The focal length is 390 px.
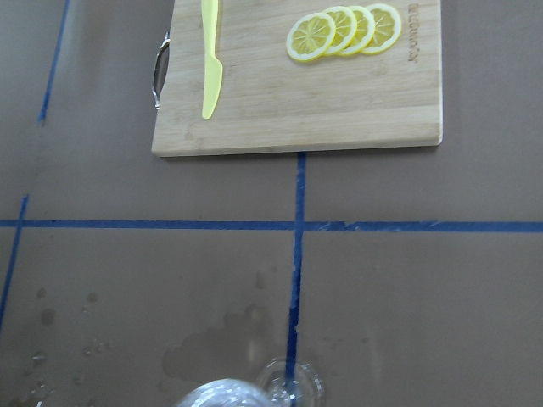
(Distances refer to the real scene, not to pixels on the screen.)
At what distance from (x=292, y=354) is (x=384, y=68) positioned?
31.0cm

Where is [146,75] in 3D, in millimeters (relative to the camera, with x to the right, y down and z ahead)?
(-172, -173, 535)

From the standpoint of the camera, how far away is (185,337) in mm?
429

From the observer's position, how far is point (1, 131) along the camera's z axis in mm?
602

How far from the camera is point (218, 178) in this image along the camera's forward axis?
463mm

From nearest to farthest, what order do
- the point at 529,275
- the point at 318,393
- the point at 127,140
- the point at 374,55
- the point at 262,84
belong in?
1. the point at 529,275
2. the point at 318,393
3. the point at 374,55
4. the point at 262,84
5. the point at 127,140

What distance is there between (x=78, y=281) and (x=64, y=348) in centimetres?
8.0

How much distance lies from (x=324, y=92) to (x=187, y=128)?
16.7 centimetres

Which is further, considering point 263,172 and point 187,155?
point 187,155

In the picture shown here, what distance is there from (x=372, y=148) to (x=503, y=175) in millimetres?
125

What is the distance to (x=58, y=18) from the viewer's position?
622 mm

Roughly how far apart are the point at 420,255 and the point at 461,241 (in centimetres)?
4.0

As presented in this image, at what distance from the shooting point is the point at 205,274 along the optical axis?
439 millimetres

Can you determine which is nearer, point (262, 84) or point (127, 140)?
point (262, 84)

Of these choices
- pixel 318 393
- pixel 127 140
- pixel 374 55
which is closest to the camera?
pixel 318 393

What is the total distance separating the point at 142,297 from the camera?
458 millimetres

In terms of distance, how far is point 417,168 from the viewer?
39.4cm

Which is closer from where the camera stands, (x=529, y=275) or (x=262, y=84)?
(x=529, y=275)

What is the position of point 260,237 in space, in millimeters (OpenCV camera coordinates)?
(-14, 39, 429)

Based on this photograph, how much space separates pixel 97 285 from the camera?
1.576ft

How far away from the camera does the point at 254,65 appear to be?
1.521 ft

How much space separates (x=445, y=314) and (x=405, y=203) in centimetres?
10.8

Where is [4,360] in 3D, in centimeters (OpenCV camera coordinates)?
(-34.2, 20.3, 49.8)
